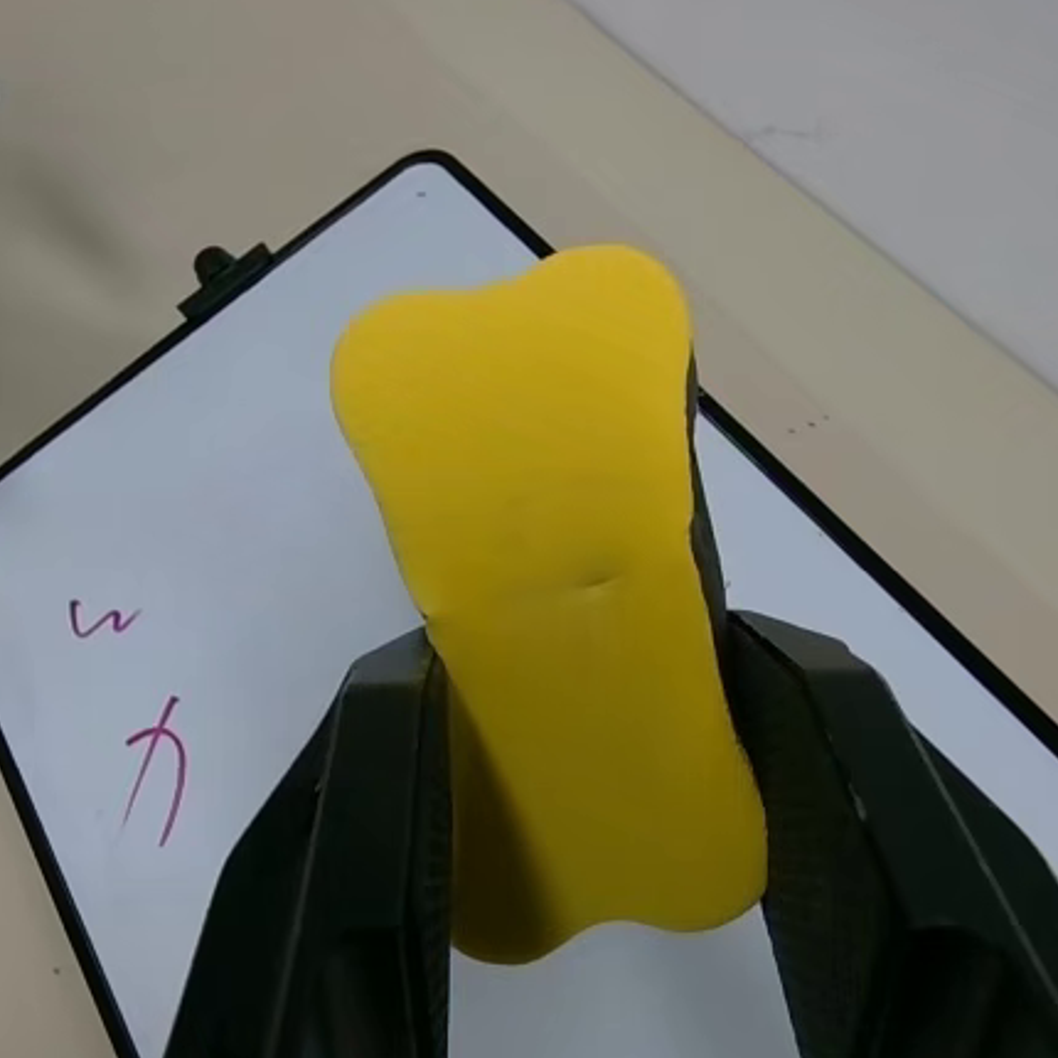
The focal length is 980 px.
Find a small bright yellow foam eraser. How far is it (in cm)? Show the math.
Pixel: (515, 417)
Edges: (497, 283), (609, 918)
Span in the image = √((609 − 497)² + (918 − 283)²) = 645 px
Real span ≈ 5.8 cm
Depth = focal length × real span ÷ span in the image = 980 × 5.8 ÷ 645 = 8.8 cm
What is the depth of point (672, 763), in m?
0.084
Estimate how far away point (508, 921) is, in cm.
8.9
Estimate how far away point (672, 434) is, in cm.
8.7
